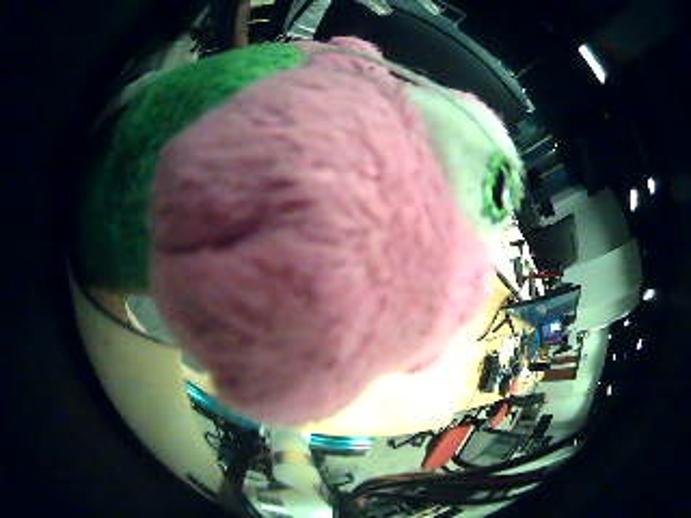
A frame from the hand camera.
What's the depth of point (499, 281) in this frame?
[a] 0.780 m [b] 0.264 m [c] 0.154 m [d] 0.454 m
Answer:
[a] 0.780 m
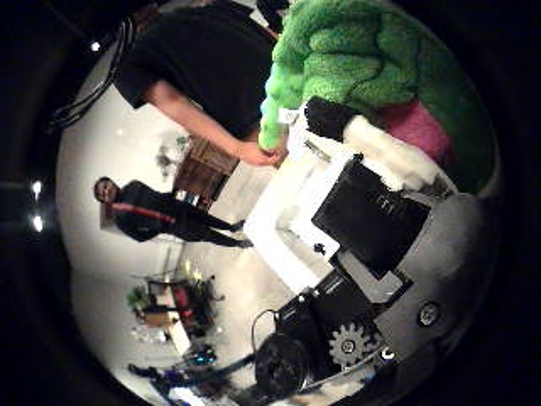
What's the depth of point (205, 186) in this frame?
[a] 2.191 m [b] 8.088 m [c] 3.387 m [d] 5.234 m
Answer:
[a] 2.191 m
